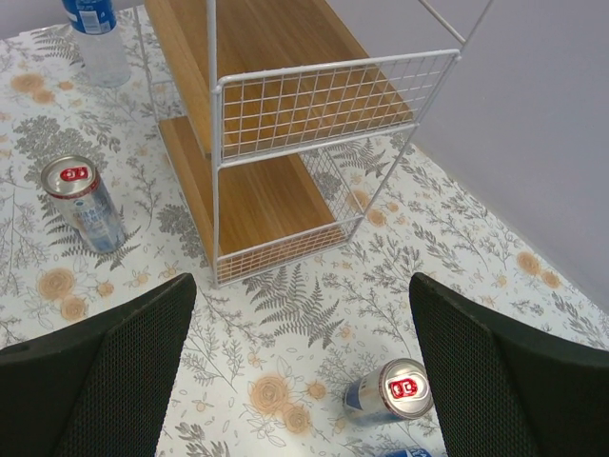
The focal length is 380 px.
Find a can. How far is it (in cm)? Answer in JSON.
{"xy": [72, 183], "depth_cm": 37.2}
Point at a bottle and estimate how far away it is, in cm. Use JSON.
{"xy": [91, 16], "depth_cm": 51.8}
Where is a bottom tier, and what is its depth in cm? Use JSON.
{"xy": [278, 219], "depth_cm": 53.5}
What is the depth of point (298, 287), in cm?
50.4
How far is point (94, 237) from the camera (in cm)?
43.8
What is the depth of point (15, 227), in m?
0.475
